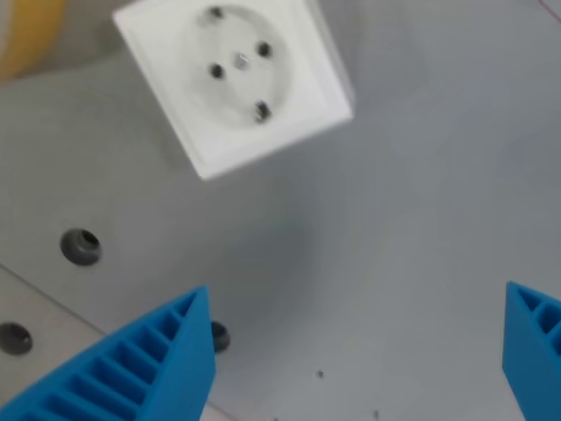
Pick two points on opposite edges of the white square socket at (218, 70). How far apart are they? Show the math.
Physical size ≈ 6.2 cm
Opposite edges: (157, 97), (325, 25)
Apparent size = √((325 - 157)² + (97 - 25)²) = 183 px
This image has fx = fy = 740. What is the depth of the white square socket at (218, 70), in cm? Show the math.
Distance from the camera = focal length × physical size / apparent size = 740 × 6.2 / 183 = 25.1 cm
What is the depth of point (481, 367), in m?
0.356
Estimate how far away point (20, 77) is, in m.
0.298
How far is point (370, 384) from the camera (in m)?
0.360
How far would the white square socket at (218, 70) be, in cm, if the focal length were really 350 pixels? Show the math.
Distance from the camera = focal length × physical size / apparent size = 350 × 6.2 / 183 = 11.9 cm
